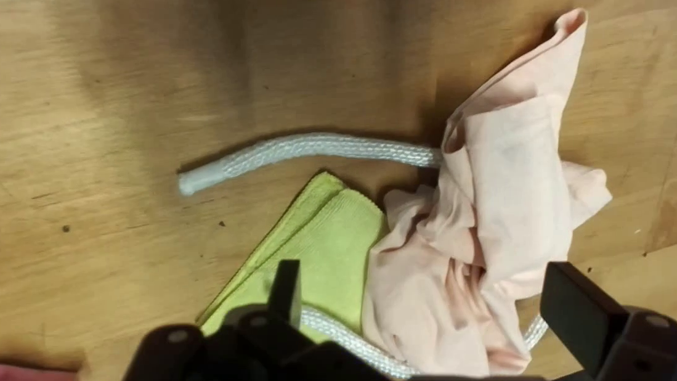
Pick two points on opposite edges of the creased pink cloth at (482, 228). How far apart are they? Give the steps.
Physical size ≈ 25.8 cm
Endpoints: (414, 365), (586, 20)
Apparent size = sqrt((586 - 414)^2 + (365 - 20)^2) = 385 px
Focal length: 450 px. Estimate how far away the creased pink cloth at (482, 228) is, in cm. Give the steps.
Depth = focal length * physical size / apparent size = 450 * 25.8 / 385 = 30.2 cm
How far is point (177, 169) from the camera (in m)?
0.278
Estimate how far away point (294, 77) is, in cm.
27.1
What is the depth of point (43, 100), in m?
0.242
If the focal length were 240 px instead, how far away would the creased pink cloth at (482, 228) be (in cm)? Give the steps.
Depth = focal length * physical size / apparent size = 240 * 25.8 / 385 = 16.1 cm
